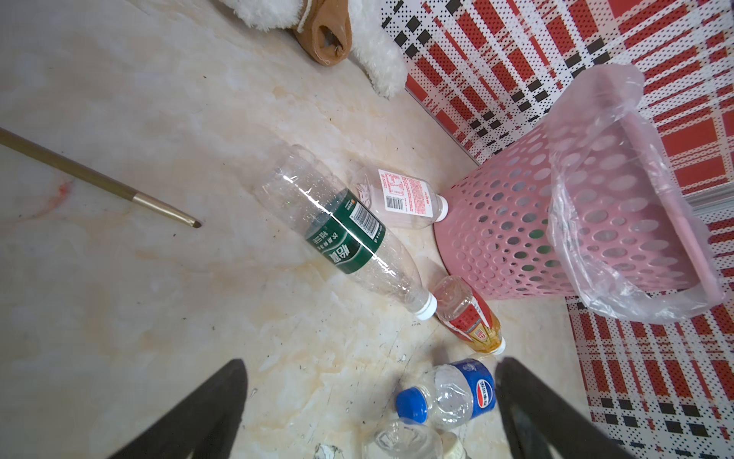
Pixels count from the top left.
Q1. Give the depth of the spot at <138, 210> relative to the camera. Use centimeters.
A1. Approximately 19.0 cm.

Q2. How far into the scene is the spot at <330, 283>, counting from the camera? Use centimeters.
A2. I'd say 27.3 cm.

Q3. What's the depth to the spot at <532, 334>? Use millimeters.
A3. Approximately 530 mm.

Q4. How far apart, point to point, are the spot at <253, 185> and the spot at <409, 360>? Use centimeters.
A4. My estimate is 25.3 cm.

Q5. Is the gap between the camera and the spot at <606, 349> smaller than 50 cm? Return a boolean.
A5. False

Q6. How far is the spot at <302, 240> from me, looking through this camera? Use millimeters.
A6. Maybe 267 mm.

